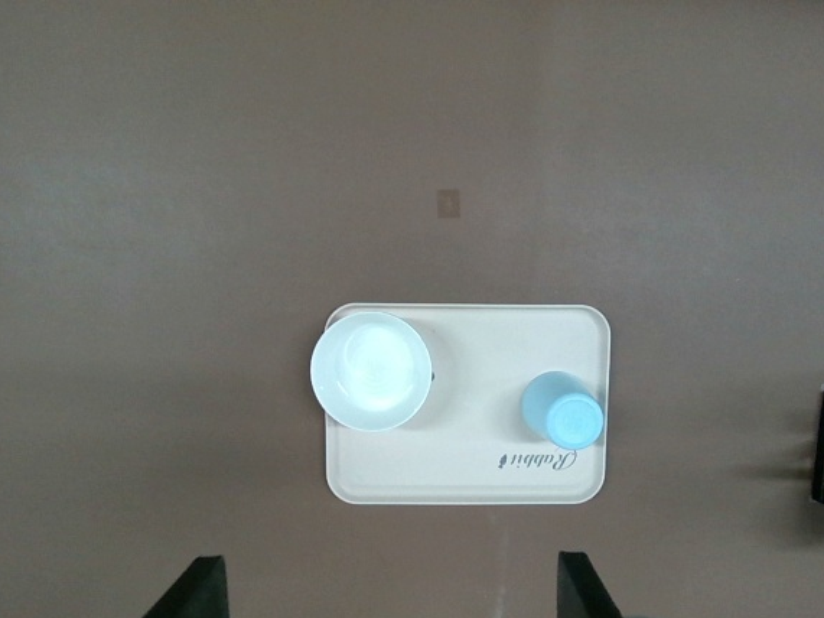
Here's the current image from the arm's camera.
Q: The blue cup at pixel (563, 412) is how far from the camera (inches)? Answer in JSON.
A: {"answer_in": 20.7}
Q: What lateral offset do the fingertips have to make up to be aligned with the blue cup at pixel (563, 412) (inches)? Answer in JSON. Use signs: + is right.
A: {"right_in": 5.3}
